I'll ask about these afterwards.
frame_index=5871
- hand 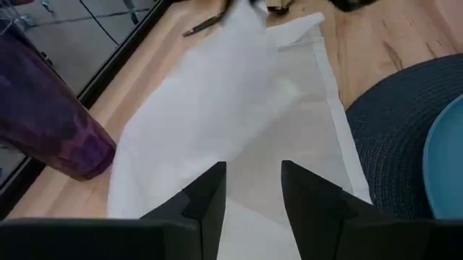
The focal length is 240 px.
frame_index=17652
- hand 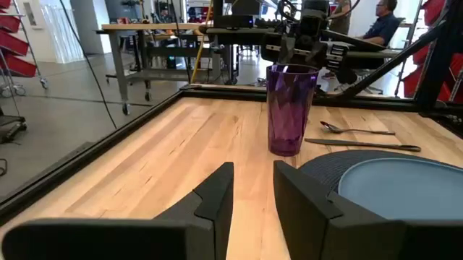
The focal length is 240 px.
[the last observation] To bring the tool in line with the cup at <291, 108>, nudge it right.
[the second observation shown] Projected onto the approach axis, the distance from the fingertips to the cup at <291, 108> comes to 11.5 in.
